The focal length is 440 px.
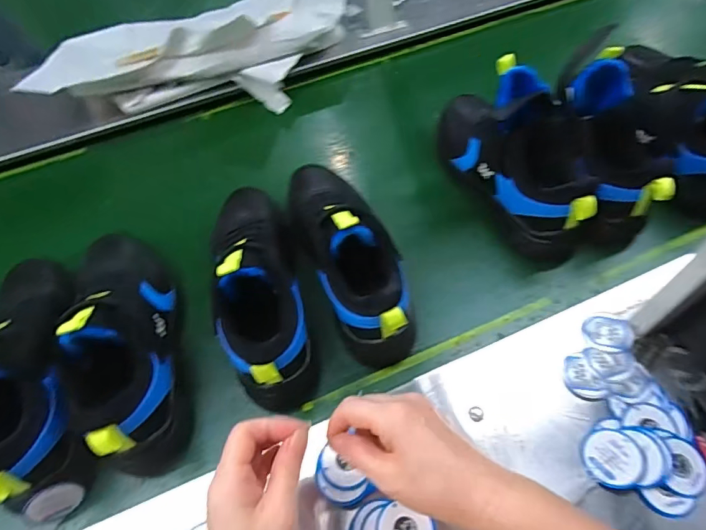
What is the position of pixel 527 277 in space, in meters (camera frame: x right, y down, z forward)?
(0.216, 0.016, 0.550)

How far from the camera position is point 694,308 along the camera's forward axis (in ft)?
1.441

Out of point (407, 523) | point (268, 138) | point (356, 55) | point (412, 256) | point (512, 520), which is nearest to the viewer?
point (512, 520)

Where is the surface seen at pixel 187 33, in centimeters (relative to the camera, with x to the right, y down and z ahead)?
(-24.5, -34.3, 65.9)

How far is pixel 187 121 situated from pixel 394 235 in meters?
0.413

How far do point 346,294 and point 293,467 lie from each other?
18.3 centimetres

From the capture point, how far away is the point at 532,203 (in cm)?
51.8

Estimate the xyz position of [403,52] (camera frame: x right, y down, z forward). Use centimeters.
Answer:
(9.2, -38.9, 81.0)

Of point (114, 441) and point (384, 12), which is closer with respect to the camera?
point (114, 441)

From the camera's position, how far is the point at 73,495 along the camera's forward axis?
426 millimetres

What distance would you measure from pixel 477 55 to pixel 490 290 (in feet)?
1.486

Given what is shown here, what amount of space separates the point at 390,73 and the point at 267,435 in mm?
661

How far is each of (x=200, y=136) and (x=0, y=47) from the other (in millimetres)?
1580

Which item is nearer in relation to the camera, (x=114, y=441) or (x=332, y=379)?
(x=114, y=441)

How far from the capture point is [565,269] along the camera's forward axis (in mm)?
550

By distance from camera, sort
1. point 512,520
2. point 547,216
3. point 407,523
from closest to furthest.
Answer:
point 512,520
point 407,523
point 547,216

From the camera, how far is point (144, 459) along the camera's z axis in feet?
1.453

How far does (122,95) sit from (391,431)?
0.674 metres

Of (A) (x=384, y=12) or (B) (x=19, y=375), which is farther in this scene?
(A) (x=384, y=12)

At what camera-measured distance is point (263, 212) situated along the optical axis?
1.954 feet

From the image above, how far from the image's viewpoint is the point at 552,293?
21.00 inches

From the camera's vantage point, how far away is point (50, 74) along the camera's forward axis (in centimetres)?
65.0

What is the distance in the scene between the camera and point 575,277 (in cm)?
54.1
